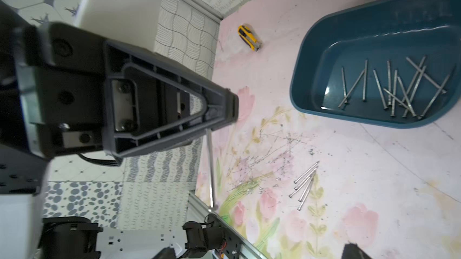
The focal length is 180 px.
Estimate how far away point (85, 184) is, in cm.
60.1
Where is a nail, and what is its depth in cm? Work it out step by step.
Location: (383, 98)
Edges: (373, 69), (386, 109)
Size in the image = √((386 − 373)² + (109 − 69)²) = 42 px
Actual size ≈ 7.1 cm
Distance from the camera = focal length × actual size ÷ size in the image = 180 × 7.1 ÷ 42 = 30.4 cm
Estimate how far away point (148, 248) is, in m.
0.421
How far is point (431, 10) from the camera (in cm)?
24.6
